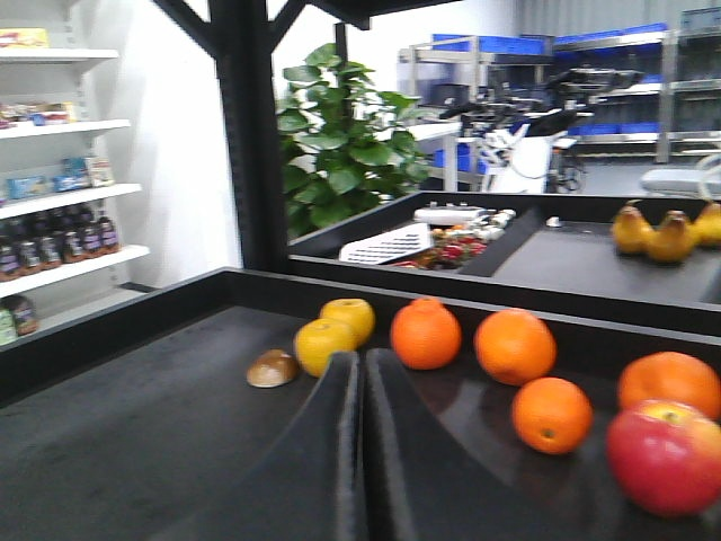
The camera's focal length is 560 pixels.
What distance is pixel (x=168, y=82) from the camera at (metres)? Approx. 2.535 metres.
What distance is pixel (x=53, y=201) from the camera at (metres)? Approx. 2.334 metres.
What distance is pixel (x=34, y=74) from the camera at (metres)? Approx. 2.477 metres.
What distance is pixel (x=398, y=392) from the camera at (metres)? Approx. 0.097 metres.
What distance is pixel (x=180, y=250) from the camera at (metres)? Approx. 2.796 metres.
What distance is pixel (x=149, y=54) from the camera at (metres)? Approx. 2.558 metres.
